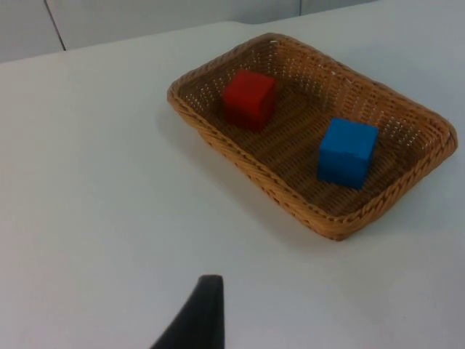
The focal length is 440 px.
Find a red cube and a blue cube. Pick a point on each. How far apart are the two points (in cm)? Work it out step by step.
Red cube: at (249, 96), depth: about 52.5 cm
Blue cube: at (347, 145), depth: about 46.1 cm
Gap across the image: about 11.7 cm
Depth gap = 52.5 - 46.1 = 6.4 cm
Straight-line distance = sqrt(gap across the image^2 + depth gap^2) = sqrt(11.7^2 + 6.4^2) = 13.3 cm
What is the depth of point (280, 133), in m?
0.555
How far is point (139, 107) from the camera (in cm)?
61.8
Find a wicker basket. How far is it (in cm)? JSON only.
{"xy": [318, 90], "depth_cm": 57.4}
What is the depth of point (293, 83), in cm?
60.1
